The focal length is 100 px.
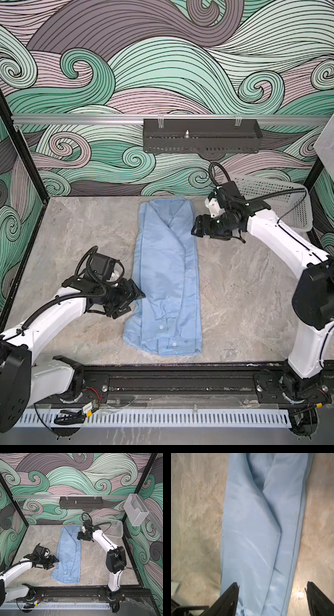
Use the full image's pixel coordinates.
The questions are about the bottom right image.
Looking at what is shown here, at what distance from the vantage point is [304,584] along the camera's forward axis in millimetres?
219

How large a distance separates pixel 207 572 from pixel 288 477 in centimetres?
42.7

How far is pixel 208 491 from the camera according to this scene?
400 millimetres

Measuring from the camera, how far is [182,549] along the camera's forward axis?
1.695 feet

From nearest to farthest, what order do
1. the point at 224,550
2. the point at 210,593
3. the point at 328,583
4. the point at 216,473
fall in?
1. the point at 328,583
2. the point at 224,550
3. the point at 216,473
4. the point at 210,593

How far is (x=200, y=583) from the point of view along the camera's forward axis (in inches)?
17.99

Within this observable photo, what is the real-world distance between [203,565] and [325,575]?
1.419 ft

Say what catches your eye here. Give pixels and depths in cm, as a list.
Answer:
- shirt [258,522]: 24.6 cm

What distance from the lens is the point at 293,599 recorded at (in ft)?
0.78

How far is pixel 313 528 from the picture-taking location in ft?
0.66

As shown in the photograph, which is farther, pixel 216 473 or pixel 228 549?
pixel 216 473

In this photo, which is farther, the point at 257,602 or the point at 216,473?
the point at 216,473

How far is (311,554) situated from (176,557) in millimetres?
605

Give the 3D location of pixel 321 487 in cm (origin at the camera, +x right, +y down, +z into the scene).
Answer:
(15.4, -9.8, 18.7)

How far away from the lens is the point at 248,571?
0.888ft

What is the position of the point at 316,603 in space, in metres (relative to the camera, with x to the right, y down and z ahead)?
(0.049, 0.051, 0.067)

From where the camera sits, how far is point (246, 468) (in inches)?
9.65

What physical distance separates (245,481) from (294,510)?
13.4cm
